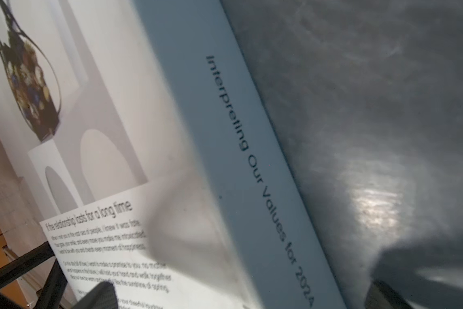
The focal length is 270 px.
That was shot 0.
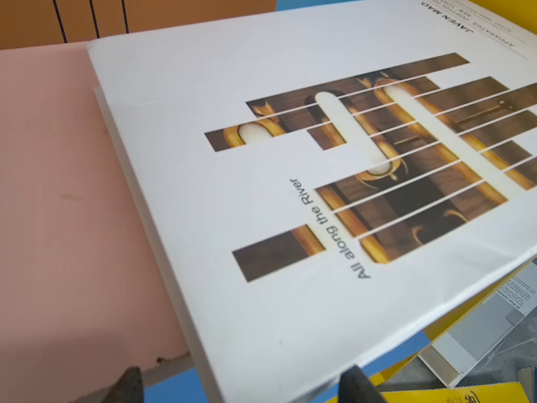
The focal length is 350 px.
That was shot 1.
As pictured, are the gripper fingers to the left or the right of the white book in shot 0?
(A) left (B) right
B
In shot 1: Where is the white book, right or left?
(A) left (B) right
B
